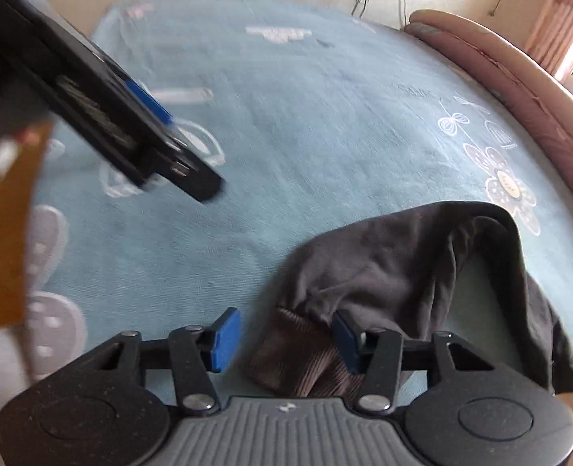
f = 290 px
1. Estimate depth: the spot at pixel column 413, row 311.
18.2 cm
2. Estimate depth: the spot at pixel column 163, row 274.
17.7 cm
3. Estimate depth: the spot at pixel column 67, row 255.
16.5 cm
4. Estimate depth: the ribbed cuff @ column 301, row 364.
15.3 cm
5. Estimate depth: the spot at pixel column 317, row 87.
35.5 cm
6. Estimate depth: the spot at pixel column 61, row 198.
18.6 cm
